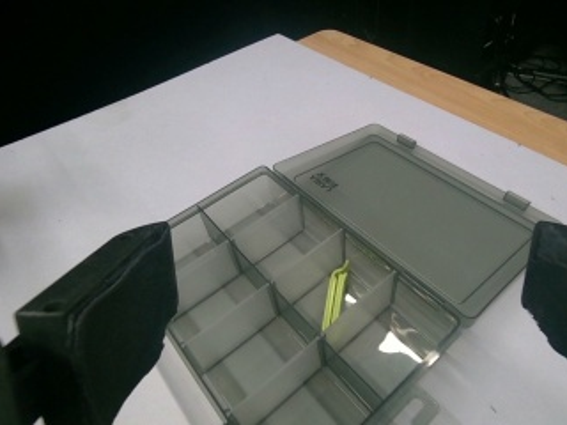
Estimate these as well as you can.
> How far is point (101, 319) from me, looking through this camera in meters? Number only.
0.065
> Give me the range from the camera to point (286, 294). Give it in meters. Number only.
0.262
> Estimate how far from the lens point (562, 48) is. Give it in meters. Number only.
1.514
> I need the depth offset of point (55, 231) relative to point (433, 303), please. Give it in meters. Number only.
0.135
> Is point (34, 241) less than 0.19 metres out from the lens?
No.
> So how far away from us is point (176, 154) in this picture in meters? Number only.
0.417
